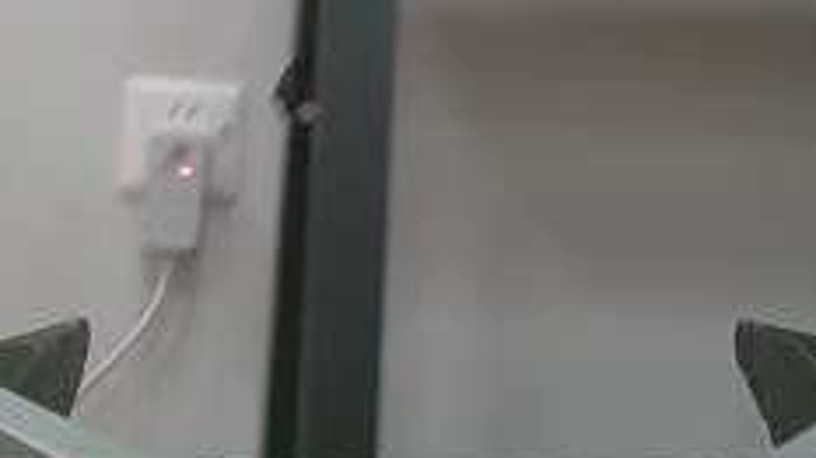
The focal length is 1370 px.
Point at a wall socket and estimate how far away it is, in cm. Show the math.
Position in the image: (190, 110)
Edges: (120, 139), (239, 139)
Span in pixels = 239 - 120 = 119 px
Actual span ≈ 8.5 cm
Depth = focal length · actual span / span in pixels = 1370 · 8.5 / 119 = 97.9 cm
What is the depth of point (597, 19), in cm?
102.6
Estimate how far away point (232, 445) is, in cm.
99.0
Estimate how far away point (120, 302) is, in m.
0.988
